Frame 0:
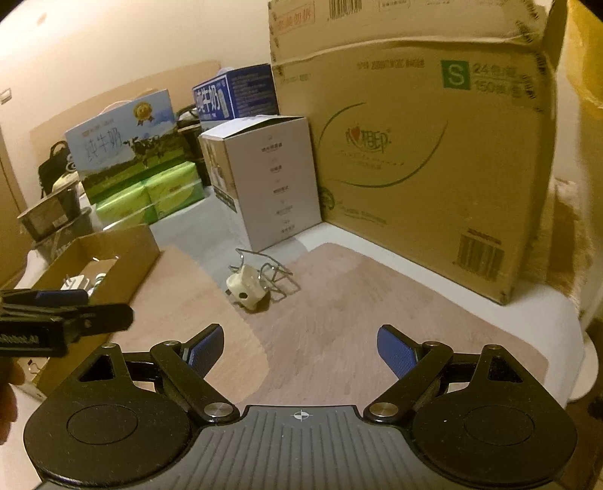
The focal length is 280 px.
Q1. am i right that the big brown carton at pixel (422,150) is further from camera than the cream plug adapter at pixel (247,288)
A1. no

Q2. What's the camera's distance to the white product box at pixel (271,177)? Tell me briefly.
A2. Approximately 15.2 inches.

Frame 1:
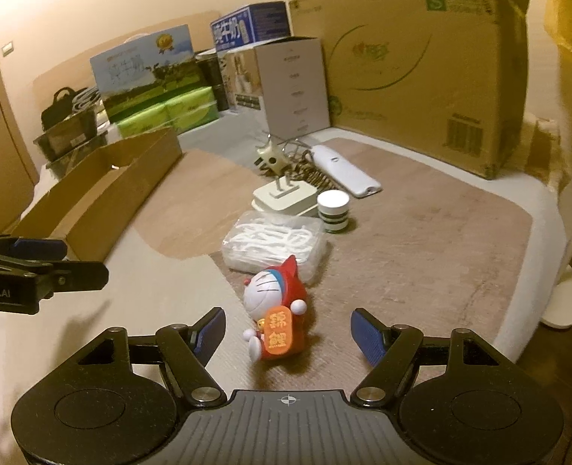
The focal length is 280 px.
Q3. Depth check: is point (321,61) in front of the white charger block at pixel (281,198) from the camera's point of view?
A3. no

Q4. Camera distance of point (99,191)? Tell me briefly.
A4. The depth is 18.7 inches.

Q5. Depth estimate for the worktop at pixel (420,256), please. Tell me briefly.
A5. 9.2 inches, roughly.

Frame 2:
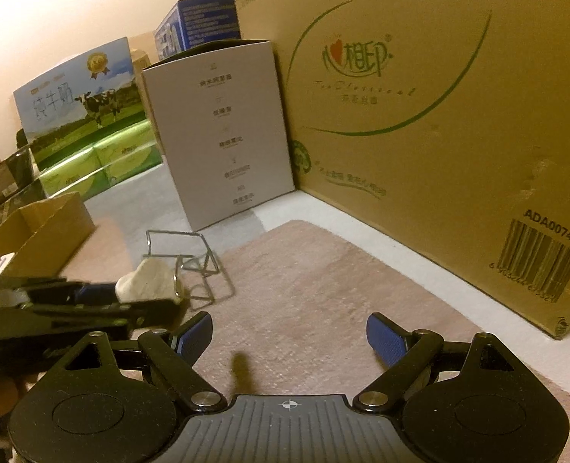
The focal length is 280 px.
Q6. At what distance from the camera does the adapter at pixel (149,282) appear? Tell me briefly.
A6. The adapter at pixel (149,282) sits about 7.4 inches away.

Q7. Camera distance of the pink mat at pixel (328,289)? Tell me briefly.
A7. Estimated at 8.2 inches.

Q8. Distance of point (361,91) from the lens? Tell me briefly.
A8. 7.7 inches from the camera.

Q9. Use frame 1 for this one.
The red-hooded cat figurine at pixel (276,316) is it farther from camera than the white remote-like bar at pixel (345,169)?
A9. no

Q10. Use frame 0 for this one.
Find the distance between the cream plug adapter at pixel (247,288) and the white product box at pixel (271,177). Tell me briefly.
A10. Looks like 6.6 inches.

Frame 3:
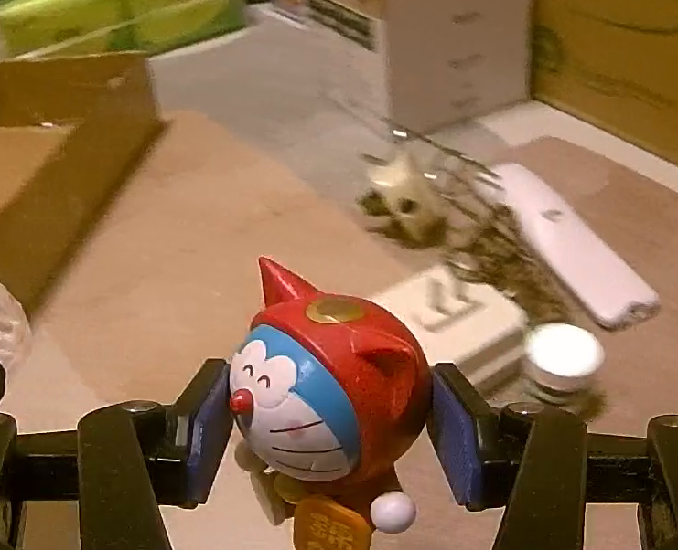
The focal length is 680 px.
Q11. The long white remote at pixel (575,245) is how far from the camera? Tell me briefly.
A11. Depth: 14.1 inches.

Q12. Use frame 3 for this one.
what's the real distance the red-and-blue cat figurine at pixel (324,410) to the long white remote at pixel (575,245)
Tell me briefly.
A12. My estimate is 10.9 inches.

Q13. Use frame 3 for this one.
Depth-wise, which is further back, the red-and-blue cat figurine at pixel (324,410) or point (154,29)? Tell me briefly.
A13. Point (154,29) is the more distant one.

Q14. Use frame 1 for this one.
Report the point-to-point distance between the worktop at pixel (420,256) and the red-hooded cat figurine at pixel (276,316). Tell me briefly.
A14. Best guess: 5.8 inches.

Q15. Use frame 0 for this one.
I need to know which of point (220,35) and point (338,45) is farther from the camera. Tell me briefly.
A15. Point (220,35) is the more distant one.

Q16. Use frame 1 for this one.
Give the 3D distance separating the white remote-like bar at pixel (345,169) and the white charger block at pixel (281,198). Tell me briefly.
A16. About 4.4 inches apart.

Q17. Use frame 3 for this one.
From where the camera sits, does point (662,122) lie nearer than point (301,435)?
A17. no

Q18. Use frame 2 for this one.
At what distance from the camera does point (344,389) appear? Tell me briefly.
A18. That's 5.6 inches.

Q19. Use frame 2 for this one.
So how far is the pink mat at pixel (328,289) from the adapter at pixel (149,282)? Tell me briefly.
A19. Somewhere around 5.2 inches.

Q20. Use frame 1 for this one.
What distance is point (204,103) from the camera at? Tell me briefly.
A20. It's about 26.0 inches away.

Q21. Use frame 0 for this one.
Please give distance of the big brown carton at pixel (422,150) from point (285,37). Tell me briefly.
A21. Looks like 10.8 inches.

